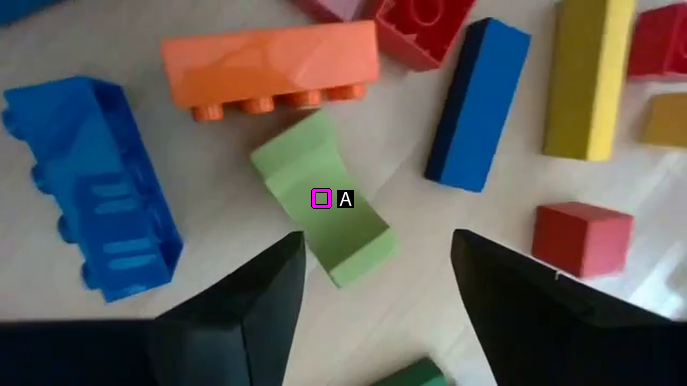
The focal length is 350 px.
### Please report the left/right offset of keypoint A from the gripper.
My estimate is 1.9 cm to the left.

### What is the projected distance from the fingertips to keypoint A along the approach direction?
2.6 cm forward.

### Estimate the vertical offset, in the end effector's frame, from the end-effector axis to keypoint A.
Roughly 0.8 cm up.

